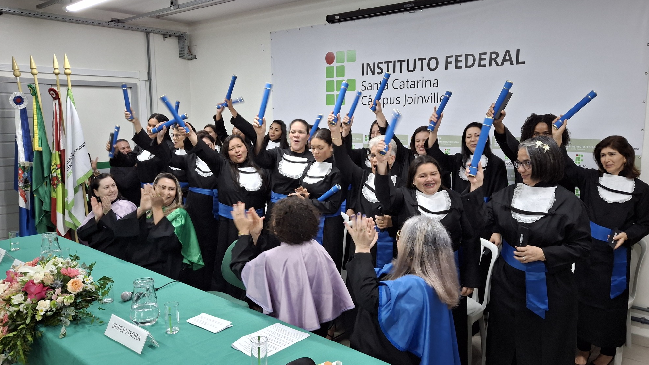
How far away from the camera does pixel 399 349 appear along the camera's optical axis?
166 cm

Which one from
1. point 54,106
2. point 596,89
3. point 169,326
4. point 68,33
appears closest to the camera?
point 169,326

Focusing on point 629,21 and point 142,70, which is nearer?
point 629,21

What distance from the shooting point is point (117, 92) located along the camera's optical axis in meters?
5.83

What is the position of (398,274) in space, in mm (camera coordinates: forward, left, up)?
(1717, -279, -346)

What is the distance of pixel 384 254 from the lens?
2784mm

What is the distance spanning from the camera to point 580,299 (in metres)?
2.90

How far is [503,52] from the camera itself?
12.2ft

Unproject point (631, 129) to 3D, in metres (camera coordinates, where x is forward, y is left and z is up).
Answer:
(3.19, -2.15, 0.37)

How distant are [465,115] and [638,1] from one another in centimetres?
142

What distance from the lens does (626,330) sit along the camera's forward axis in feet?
9.49

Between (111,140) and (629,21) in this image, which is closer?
(629,21)

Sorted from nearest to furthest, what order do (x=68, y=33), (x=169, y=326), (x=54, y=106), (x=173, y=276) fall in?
(x=169, y=326), (x=173, y=276), (x=54, y=106), (x=68, y=33)

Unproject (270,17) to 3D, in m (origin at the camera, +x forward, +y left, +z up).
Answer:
(5.41, 0.65, 1.96)

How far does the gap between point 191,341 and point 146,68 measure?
524 centimetres

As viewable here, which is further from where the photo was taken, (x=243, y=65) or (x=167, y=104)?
(x=243, y=65)

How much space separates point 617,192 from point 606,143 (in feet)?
1.02

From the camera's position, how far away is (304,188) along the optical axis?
10.4ft

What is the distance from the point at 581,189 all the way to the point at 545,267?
1.15 metres

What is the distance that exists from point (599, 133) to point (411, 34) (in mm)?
1825

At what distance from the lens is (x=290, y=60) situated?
5233 millimetres

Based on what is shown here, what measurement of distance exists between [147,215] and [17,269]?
1063 mm

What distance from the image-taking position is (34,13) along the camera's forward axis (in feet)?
16.2
